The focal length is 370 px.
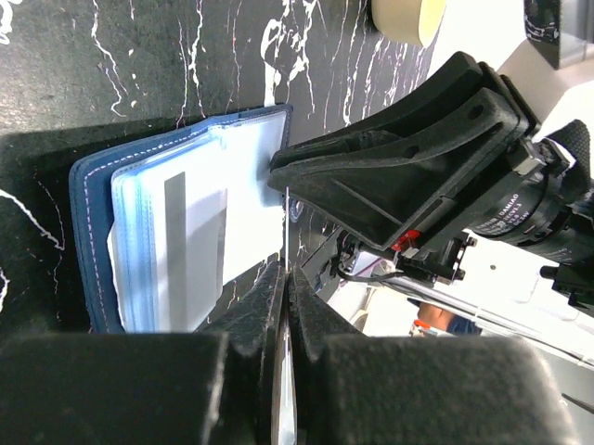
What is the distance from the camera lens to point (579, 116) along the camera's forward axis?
0.157 meters

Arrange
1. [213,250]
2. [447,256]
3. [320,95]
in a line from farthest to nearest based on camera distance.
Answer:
[447,256] > [320,95] > [213,250]

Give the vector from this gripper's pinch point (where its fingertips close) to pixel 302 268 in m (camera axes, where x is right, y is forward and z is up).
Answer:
(0.014, 0.231, -0.026)

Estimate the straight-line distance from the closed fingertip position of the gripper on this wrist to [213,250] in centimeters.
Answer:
4.8

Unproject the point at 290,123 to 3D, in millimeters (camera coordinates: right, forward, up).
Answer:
(0, 237, 66)

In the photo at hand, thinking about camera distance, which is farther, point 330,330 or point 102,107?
point 102,107

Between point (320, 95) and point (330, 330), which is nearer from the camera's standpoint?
point (330, 330)

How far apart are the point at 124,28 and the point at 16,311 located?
0.097m

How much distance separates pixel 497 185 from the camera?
16.7 cm

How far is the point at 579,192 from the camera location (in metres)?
0.190

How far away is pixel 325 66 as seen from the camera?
0.256 metres

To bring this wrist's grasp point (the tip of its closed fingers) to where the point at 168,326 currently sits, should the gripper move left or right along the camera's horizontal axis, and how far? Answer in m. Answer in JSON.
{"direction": "left", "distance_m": 0.051}

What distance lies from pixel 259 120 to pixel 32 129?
0.113 m

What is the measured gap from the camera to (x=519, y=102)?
0.560 feet

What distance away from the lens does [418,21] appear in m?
0.274

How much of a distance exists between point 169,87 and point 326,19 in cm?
14.2

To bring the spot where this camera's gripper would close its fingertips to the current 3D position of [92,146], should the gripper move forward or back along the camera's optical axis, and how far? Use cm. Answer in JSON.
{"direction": "back", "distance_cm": 2.9}

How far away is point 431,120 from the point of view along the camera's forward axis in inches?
7.61

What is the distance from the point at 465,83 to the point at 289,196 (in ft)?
0.360

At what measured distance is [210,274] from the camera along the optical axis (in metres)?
0.183

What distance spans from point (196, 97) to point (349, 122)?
0.218 meters

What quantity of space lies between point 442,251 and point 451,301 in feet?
1.176

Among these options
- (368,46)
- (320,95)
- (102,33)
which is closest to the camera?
(102,33)

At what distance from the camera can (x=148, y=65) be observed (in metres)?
0.129

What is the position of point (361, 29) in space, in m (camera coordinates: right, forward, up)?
(0.058, 0.294, 0.160)

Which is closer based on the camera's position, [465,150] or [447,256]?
[465,150]

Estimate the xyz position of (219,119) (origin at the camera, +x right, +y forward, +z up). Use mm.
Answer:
(-33, 169, 49)
